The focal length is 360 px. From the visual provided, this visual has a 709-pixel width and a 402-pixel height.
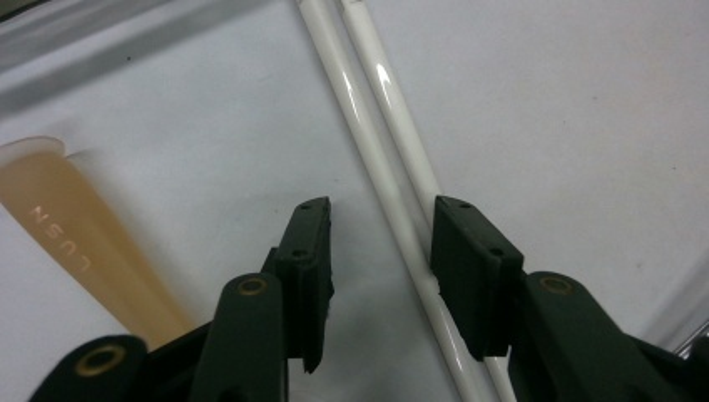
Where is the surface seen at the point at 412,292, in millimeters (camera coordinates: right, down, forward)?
(18, 28, 112)

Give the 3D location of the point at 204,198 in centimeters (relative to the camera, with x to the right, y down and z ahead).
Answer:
(-4.5, -0.1, 10.9)

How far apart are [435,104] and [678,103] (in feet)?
0.275

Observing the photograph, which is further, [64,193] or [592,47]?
[592,47]

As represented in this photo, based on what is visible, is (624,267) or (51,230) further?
(624,267)

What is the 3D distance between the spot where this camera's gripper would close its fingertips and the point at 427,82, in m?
0.047

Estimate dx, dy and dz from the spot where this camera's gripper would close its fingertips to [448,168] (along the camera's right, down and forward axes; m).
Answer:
(0.020, -0.018, 0.001)

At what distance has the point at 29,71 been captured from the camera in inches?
4.22

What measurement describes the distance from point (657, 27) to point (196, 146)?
158 millimetres

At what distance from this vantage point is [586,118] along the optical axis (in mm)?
119

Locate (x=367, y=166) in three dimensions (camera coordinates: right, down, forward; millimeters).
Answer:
(4, -11, 113)

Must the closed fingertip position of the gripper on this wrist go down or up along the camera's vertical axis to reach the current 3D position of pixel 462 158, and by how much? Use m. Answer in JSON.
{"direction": "up", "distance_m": 0.021}

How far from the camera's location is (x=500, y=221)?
4.54 inches

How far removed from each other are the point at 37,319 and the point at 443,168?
0.128 metres

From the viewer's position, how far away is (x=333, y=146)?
0.370 feet

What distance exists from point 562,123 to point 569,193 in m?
0.023

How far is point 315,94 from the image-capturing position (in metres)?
0.113

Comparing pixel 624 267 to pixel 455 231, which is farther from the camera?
pixel 624 267

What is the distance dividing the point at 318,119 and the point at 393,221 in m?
0.039

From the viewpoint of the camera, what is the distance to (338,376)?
0.109 meters

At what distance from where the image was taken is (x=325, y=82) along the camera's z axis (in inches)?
4.48

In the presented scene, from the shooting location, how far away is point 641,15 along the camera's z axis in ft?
0.402

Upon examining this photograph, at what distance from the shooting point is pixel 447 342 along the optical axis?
11.2cm

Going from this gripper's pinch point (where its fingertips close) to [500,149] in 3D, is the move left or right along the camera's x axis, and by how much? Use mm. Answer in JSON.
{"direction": "right", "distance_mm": 37}

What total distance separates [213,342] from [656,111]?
14.9cm
